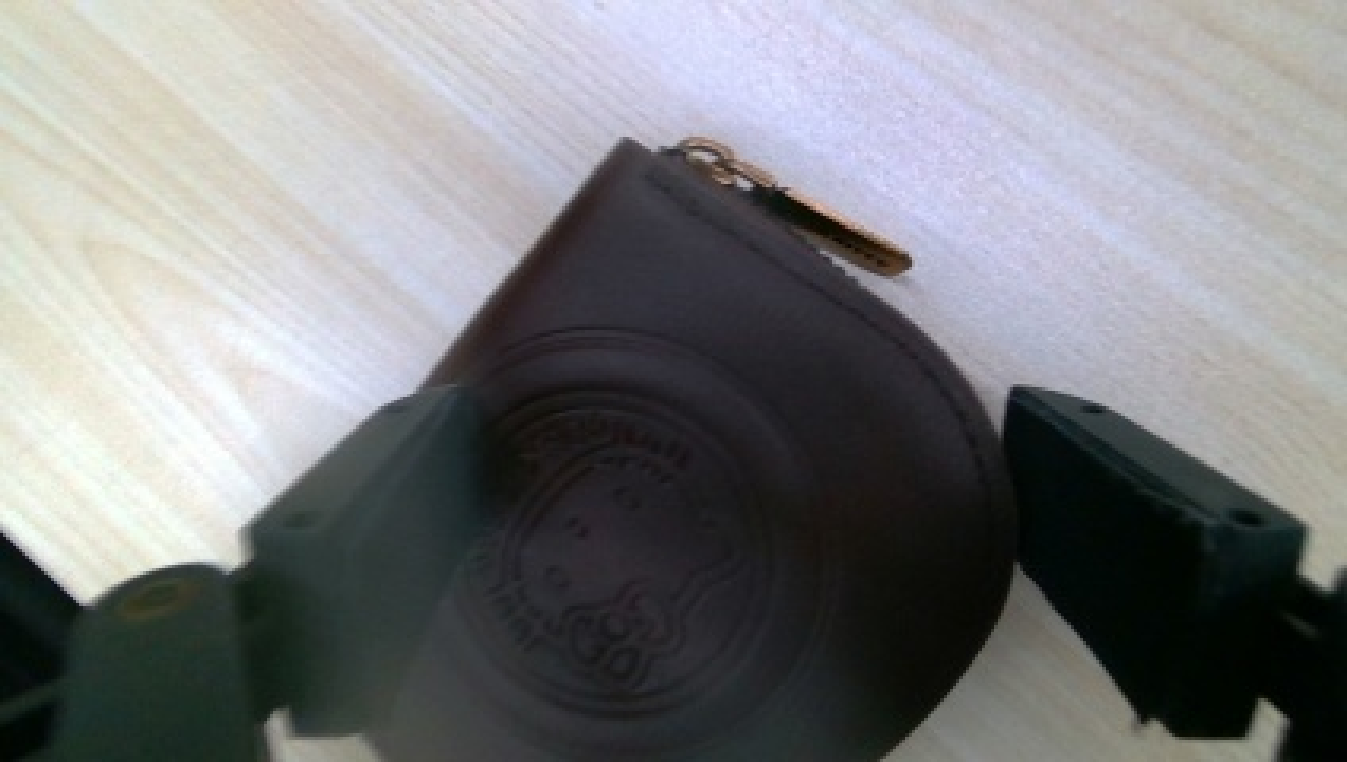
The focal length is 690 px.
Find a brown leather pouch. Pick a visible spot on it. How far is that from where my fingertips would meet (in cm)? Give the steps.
Where the fingertips would meet: at (727, 420), depth ≈ 11.2 cm
Brown leather pouch: at (725, 595), depth ≈ 9.8 cm
Ahead = object depth - fingertip depth = 9.8 - 11.2 = -1.4 cm
Right of the fingertips ≈ -0.1 cm
Down from the fingertips ≈ 2.4 cm
Total distance = √(ahead² + right² + down²) = √((-1.4)² + (-0.1)² + 2.4²) = 2.8 cm
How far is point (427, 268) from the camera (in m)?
0.128
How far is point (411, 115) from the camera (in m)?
0.124
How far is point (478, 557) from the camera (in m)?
0.104
